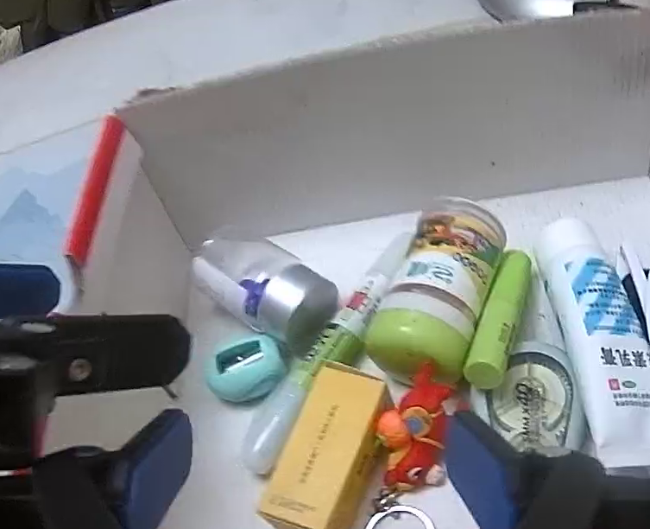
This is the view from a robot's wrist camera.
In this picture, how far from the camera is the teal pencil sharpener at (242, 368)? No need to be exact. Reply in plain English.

Roughly 30 centimetres from the viewpoint.

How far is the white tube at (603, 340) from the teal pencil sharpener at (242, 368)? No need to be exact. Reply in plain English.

That's roughly 16 centimetres.

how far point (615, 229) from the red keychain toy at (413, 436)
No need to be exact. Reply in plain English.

It comes to 16 centimetres.

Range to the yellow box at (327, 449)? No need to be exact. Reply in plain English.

Maybe 25 centimetres.

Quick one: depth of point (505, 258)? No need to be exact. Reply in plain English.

30 centimetres from the camera.

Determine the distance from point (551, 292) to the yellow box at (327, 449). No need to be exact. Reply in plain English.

Best guess: 12 centimetres.

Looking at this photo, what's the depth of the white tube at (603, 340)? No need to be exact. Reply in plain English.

It's roughly 25 centimetres from the lens.

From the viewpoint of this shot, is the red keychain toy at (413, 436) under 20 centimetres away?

no

